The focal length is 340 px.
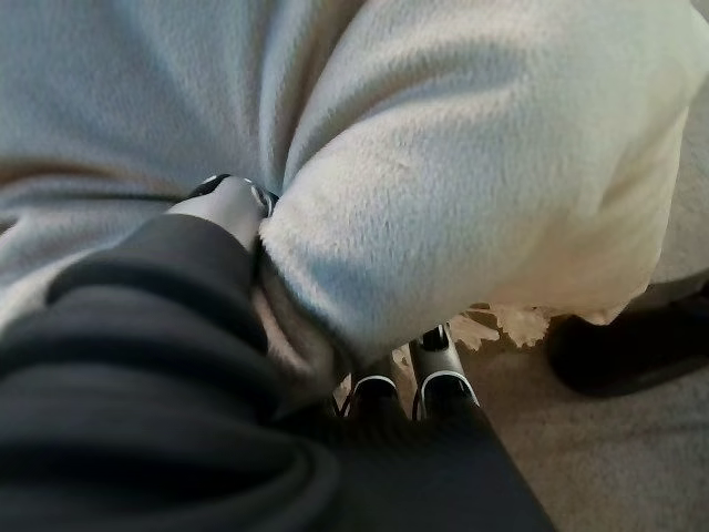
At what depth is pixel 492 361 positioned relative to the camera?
351 millimetres

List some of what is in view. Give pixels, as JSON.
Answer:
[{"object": "cushion", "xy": [475, 165]}]

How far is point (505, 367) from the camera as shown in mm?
349

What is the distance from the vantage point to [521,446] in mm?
327
